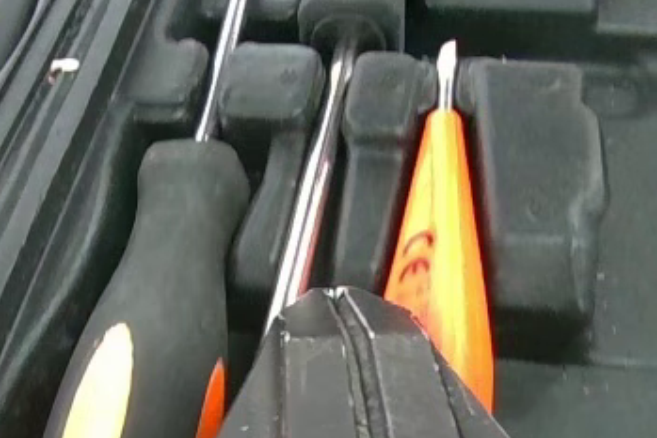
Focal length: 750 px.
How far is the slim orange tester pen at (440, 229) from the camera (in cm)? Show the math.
True span ≈ 1.2 cm
Opposite edges: (397, 235), (477, 225)
Span in the image = √((477 - 397)² + (235 - 225)²) = 81 px
Distance from the camera = focal length · true span / span in the image = 750 · 1.2 / 81 = 11.1 cm
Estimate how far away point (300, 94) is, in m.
0.130
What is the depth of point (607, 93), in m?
0.146
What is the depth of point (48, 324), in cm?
11.0
